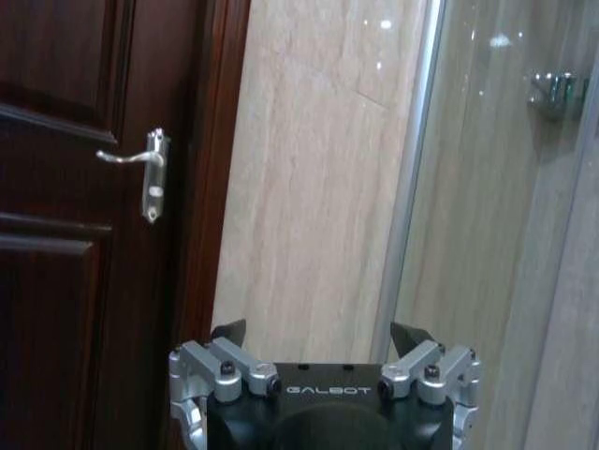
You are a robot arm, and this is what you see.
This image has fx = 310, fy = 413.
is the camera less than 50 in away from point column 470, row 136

yes

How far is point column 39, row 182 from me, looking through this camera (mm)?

535 mm from the camera.

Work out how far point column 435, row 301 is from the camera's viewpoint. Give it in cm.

73.4 cm.

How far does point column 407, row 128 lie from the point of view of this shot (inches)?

About 32.6 in.

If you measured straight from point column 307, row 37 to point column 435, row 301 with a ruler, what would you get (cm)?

The distance is about 54.2 cm.

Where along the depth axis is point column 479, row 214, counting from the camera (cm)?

67.4 cm, roughly.

